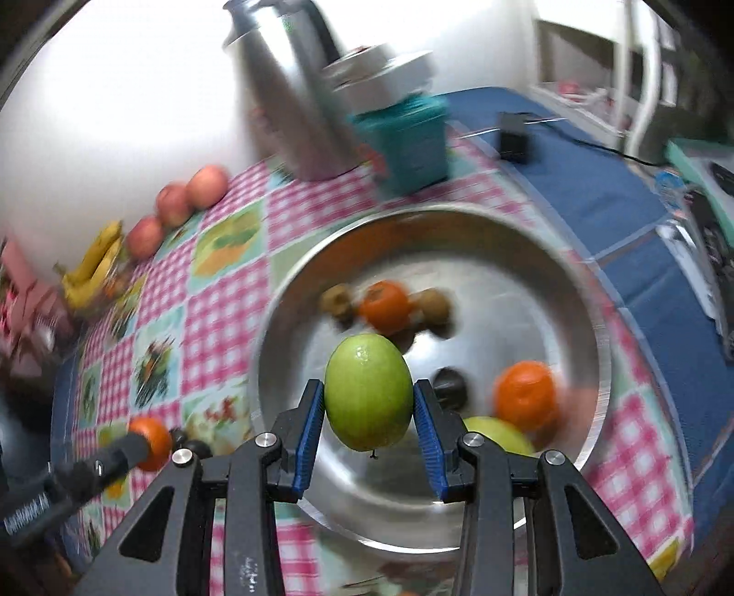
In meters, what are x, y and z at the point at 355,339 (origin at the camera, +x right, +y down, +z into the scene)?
(-0.004, 0.010, 0.115)

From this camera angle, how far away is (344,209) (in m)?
0.27

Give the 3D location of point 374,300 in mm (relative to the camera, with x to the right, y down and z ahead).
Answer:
(5, -9, 172)

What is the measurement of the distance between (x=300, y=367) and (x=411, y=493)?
11.4 cm

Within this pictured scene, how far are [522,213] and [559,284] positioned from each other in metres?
0.09

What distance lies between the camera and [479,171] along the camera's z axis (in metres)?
0.24

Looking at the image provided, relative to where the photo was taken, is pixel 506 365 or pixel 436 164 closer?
pixel 506 365

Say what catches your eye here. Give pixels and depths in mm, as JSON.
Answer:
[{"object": "green fruit", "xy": [369, 389], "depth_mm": 102}]

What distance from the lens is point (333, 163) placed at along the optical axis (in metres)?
0.29

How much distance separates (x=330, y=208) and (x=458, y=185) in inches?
5.15

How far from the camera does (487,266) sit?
189mm

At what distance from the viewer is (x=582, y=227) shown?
0.18 m

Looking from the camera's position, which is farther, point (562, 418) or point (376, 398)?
point (562, 418)

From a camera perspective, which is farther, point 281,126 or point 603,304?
point 281,126

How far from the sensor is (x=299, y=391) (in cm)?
18.8

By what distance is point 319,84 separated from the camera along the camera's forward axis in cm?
21.3

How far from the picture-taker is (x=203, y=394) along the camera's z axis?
0.22 meters

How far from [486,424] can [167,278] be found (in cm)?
39.9
